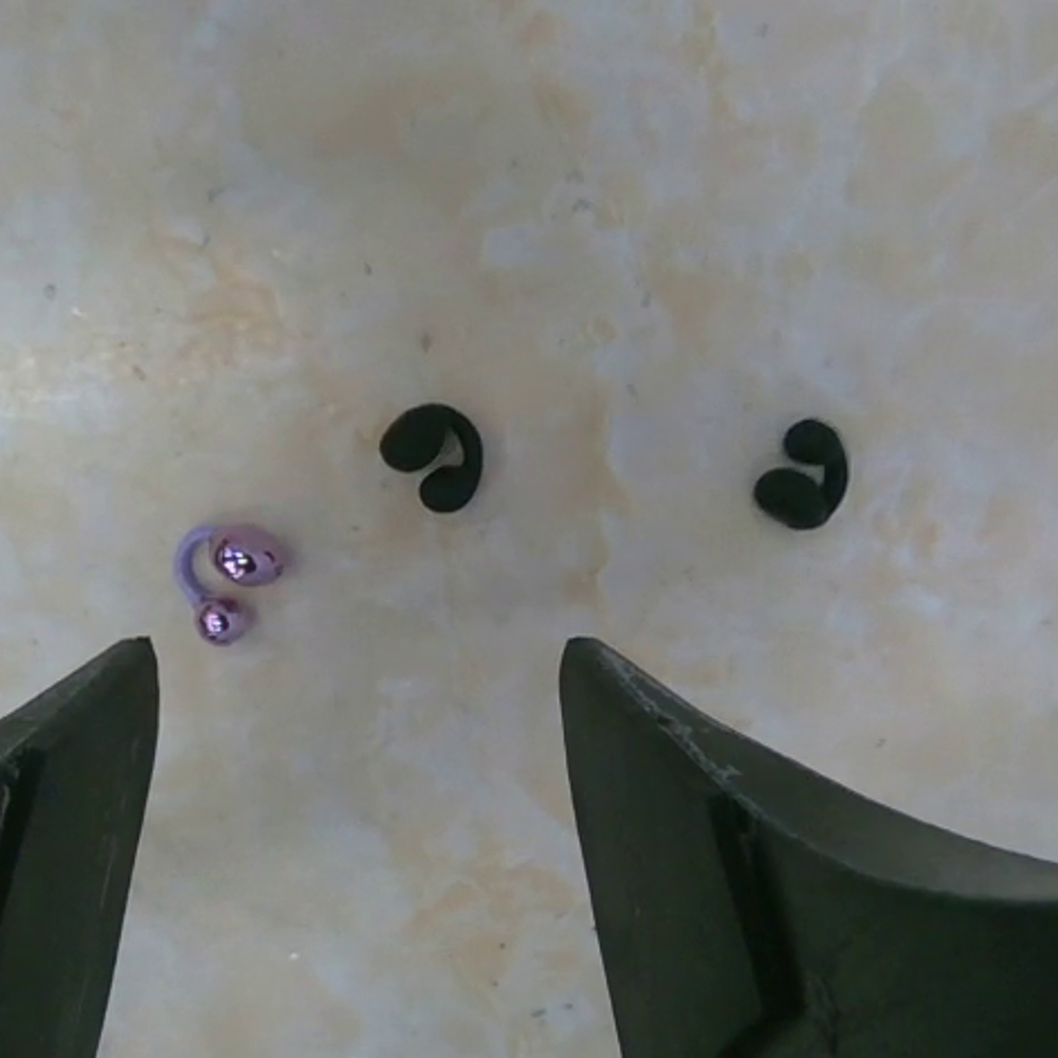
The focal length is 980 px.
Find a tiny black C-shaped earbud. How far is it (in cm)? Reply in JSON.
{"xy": [414, 441], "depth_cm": 23.0}
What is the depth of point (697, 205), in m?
0.239
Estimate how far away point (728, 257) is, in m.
0.240
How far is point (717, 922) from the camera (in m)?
0.083
